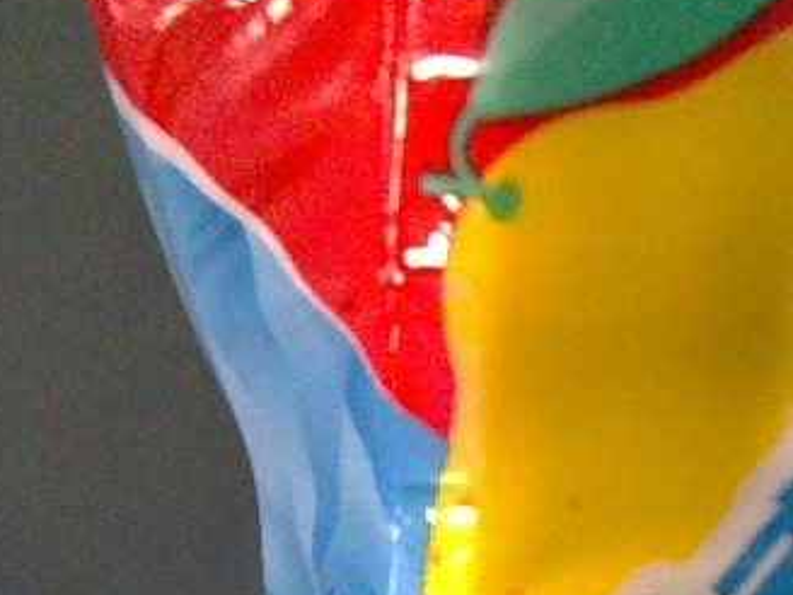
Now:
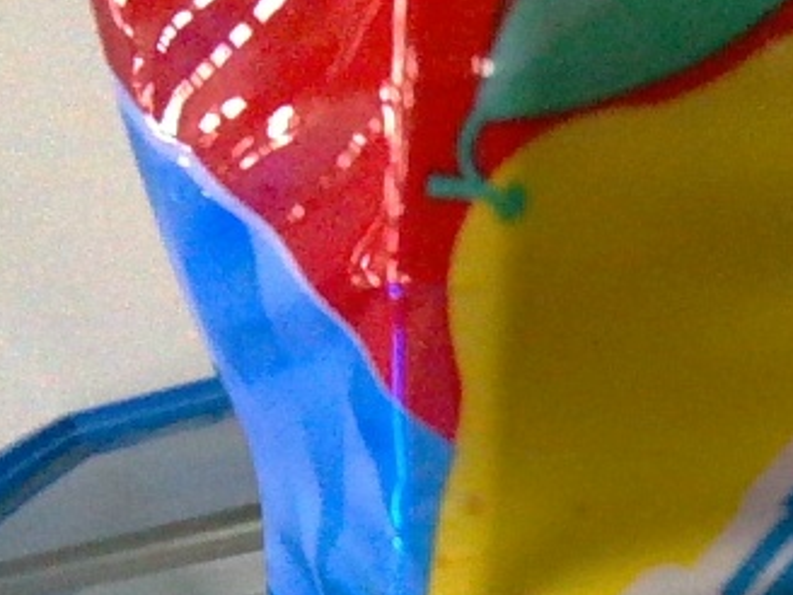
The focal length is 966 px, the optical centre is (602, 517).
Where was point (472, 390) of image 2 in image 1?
moved
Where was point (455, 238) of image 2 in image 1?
moved
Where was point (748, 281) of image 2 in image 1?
moved
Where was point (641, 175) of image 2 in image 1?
moved
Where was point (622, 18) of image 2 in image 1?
moved
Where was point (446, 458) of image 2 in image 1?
moved
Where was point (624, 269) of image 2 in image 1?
moved
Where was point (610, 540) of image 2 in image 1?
moved
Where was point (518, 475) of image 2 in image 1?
moved
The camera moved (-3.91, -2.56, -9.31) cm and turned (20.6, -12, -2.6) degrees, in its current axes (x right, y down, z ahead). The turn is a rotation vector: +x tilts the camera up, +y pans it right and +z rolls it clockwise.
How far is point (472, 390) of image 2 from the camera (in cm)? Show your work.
Same point in image 1: it moved, so can't triangulate
Estimated depth ≈ 5.9 cm
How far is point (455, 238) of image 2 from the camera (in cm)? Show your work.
Same point in image 1: it moved, so can't triangulate
Estimated depth ≈ 5.6 cm
